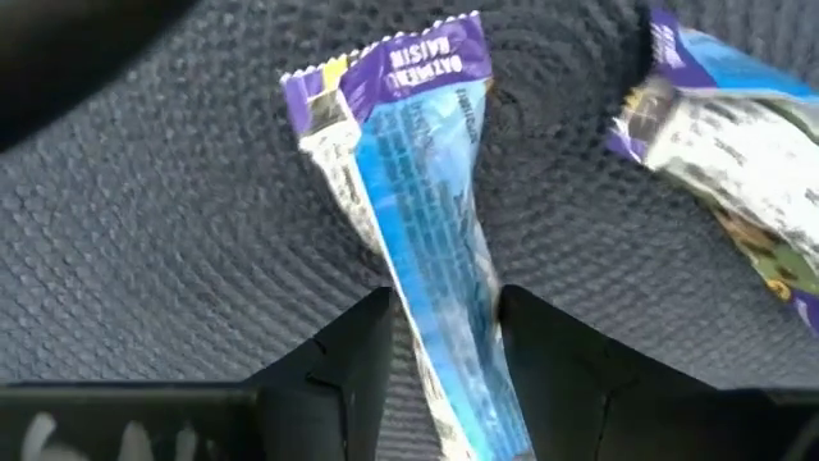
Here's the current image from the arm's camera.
How distant is the wrapper near (442, 301) from the gripper fingertips?
7 mm, roughly.

